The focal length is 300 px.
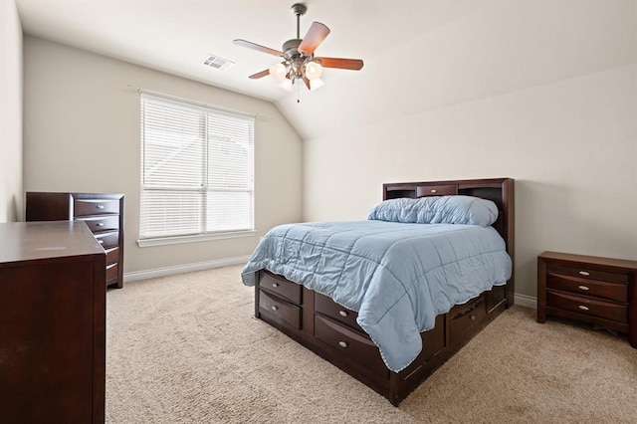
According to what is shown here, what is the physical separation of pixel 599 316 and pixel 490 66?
242 centimetres

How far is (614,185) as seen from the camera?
2.54 m

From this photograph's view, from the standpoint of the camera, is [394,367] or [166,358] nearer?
[394,367]

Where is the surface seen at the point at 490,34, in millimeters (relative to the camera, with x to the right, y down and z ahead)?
(1581, -1636, 2721)

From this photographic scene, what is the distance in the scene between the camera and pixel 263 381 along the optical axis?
1.75 meters

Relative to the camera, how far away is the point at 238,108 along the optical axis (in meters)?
4.71

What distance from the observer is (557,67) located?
2709 mm

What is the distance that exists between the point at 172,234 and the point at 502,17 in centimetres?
444

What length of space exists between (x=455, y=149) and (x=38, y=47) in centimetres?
478

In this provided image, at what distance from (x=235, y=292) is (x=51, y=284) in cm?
272

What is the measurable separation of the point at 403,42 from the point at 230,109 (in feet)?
8.90

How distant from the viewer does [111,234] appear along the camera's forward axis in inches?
131

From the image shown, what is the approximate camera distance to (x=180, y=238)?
4191 mm

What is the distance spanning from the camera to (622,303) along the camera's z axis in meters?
2.23

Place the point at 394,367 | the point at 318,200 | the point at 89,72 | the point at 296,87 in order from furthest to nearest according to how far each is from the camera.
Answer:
the point at 318,200 > the point at 296,87 > the point at 89,72 > the point at 394,367

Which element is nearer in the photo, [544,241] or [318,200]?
[544,241]

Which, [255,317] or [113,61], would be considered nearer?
[255,317]

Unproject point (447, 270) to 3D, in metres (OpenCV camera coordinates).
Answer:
(0.84, 0.38, 1.92)

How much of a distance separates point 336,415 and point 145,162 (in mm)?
3791

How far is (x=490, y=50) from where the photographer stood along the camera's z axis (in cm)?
285

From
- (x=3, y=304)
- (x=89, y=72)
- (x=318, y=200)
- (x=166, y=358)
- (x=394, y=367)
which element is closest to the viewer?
(x=3, y=304)

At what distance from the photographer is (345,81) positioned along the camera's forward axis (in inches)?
158

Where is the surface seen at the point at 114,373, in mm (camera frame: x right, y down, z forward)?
(-1257, 999, 1824)
